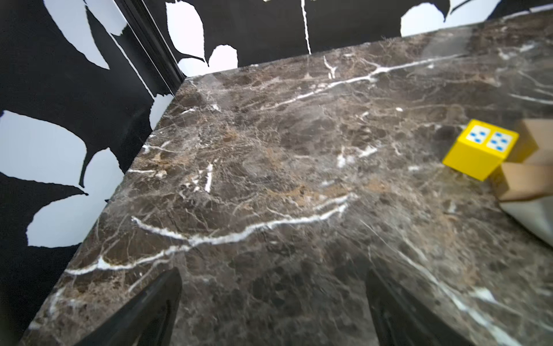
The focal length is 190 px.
distance camera to the yellow die at [478, 149] ... 146 mm
lens-to-point at [217, 310] distance ... 144 mm
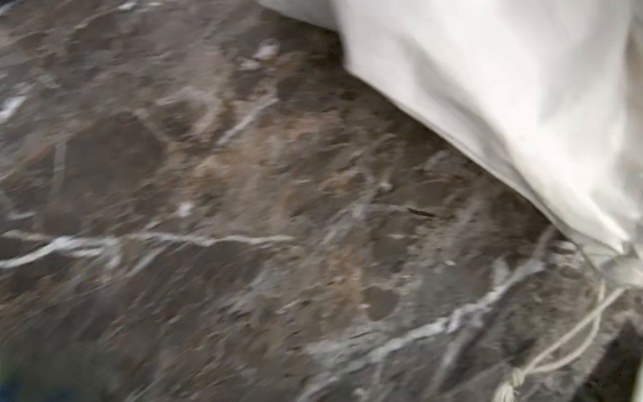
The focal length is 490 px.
distance camera to the point at [208, 246] ... 264 mm
lens-to-point at [370, 313] distance ... 227 mm
